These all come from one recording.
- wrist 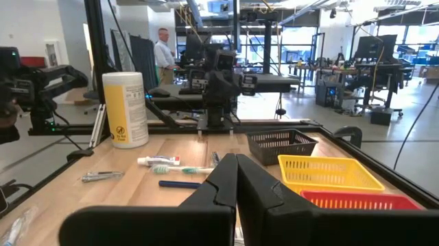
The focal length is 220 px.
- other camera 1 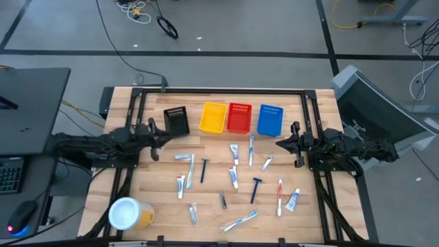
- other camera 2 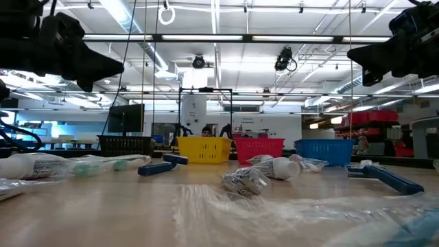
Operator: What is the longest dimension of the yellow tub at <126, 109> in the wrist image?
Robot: ~213 millimetres
